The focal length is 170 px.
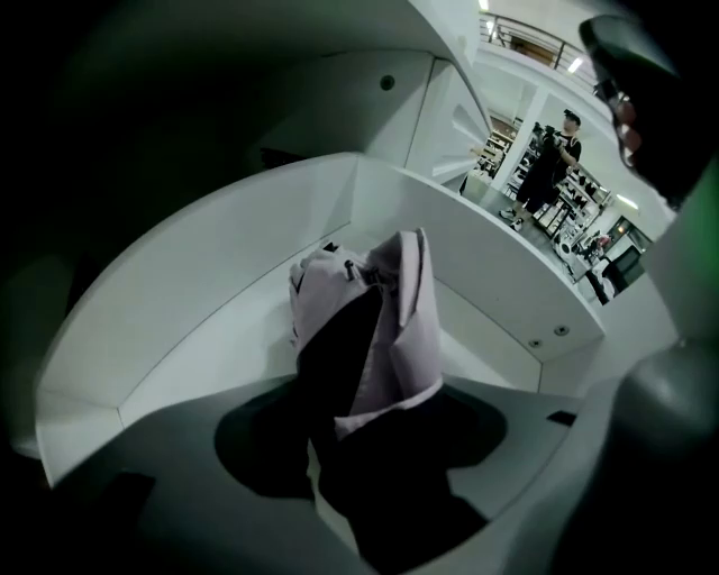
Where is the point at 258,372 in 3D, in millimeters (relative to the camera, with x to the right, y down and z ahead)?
(-72, 60, 103)

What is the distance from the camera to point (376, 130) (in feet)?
0.456

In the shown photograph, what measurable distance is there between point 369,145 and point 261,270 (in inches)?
6.76

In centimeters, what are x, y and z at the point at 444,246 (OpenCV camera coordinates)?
(8.2, -4.0, 15.3)

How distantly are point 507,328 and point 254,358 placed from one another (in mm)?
241

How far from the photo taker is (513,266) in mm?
120

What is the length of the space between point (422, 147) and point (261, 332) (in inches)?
9.88

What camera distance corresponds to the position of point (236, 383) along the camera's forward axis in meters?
0.095

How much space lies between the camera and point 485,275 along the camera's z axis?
0.141 m

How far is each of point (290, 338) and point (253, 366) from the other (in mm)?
34

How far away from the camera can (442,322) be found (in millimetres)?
150

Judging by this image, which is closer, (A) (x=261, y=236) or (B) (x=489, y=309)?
(A) (x=261, y=236)

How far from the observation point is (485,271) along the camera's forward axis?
139mm

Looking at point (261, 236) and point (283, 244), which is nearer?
point (261, 236)

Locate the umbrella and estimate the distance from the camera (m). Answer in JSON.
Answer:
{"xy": [387, 327], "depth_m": 0.080}

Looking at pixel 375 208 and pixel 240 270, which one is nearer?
pixel 240 270

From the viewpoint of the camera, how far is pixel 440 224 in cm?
14.4

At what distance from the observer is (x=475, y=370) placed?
127mm
